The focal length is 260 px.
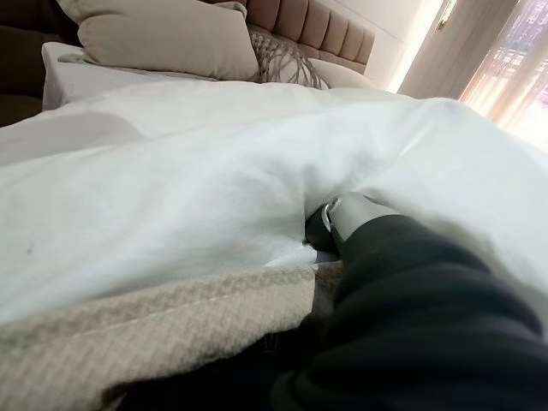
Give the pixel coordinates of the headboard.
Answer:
(321,34)

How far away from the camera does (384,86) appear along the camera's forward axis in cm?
240.6
